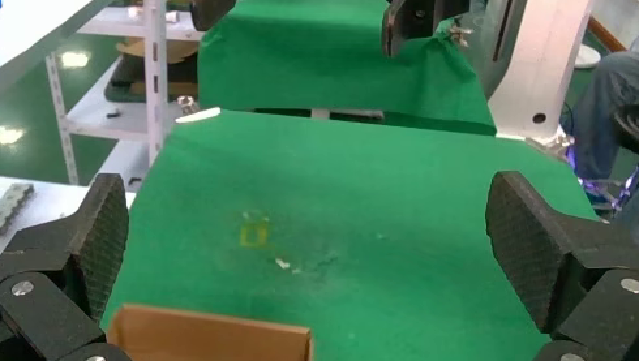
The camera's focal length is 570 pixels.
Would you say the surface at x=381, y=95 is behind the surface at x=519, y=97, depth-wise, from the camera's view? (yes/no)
no
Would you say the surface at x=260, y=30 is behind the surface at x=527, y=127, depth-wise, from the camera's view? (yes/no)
no
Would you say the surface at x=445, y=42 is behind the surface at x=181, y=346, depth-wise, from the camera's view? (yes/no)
yes
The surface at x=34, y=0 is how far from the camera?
~0.49 metres
